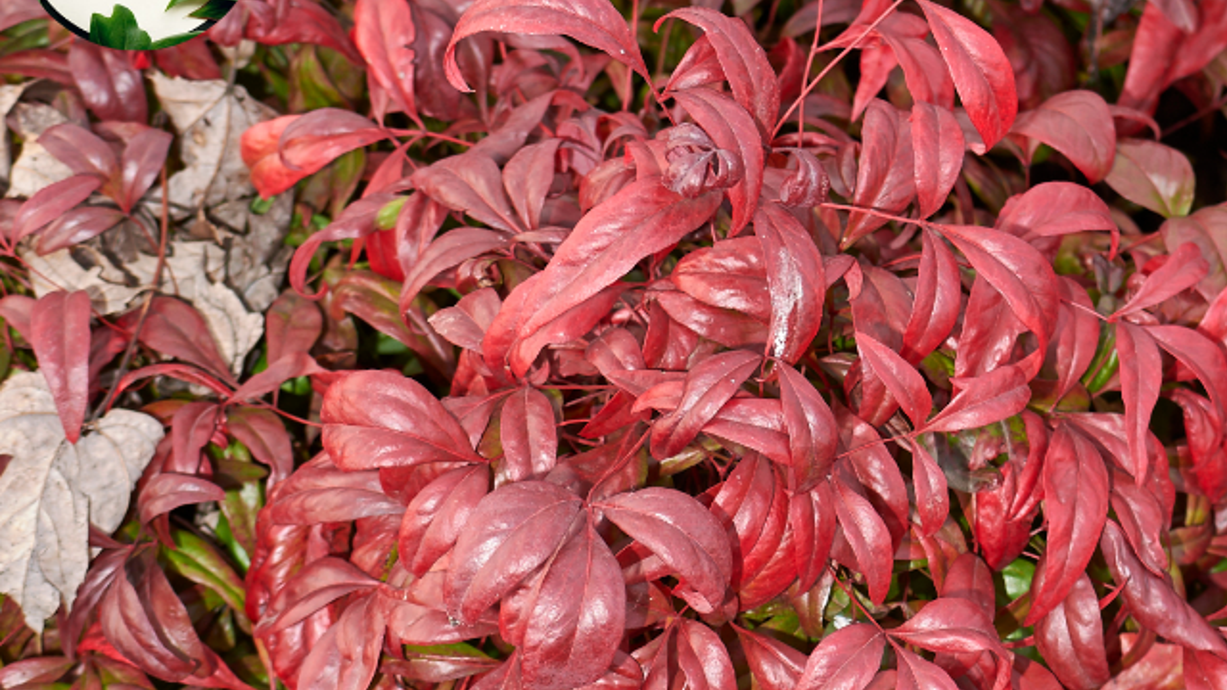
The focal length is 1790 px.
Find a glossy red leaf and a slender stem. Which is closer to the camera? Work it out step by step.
Glossy red leaf: pixel (545, 20), depth ≈ 37.9 cm
Slender stem: pixel (815, 35), depth ≈ 42.8 cm
Depths: 37.9 < 42.8
Answer: glossy red leaf
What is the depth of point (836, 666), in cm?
38.5
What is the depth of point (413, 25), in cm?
45.0
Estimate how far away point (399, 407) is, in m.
0.401
